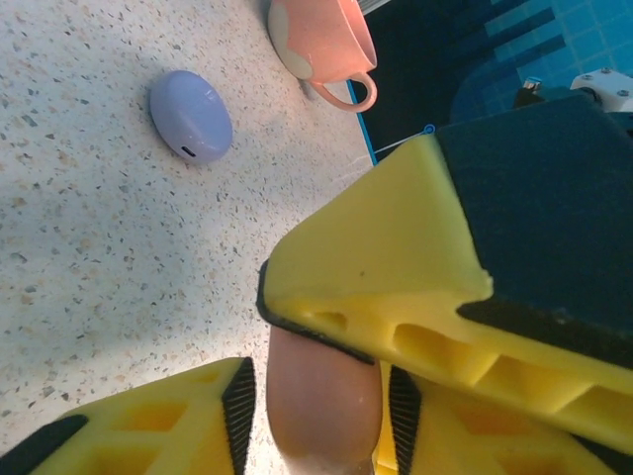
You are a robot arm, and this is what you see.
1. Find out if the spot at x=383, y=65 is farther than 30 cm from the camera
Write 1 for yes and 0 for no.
1
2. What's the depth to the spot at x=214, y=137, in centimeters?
20.1 cm.
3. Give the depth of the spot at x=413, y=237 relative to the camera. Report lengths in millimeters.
52 mm.
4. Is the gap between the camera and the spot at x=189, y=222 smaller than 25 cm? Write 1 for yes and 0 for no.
1
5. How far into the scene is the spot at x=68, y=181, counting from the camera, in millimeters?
143 mm.
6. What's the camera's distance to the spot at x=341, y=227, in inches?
2.5 in.
